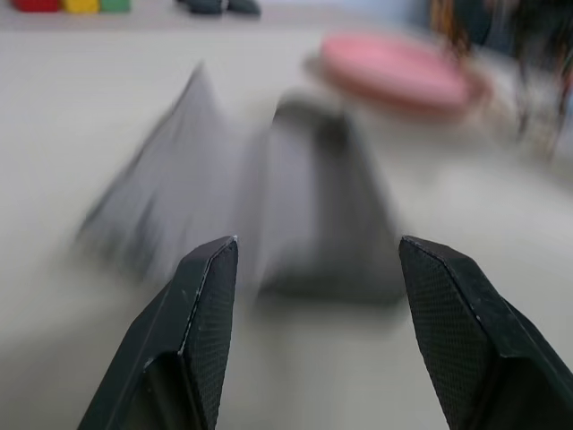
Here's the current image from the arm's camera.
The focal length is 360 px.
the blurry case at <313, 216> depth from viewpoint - 6.8 inches.
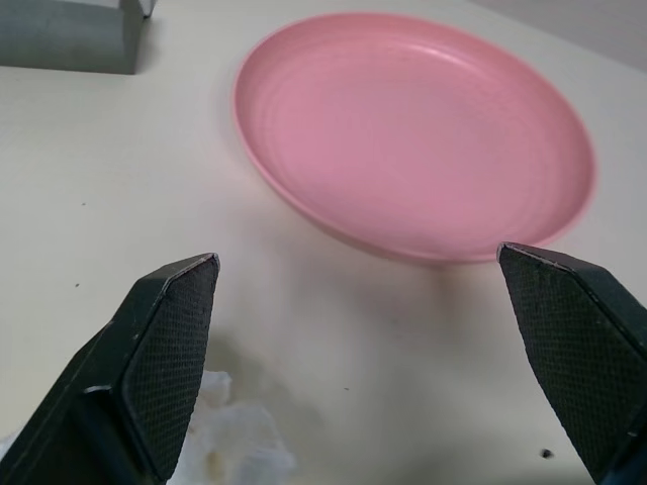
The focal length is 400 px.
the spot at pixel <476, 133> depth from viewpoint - 9.6 inches.
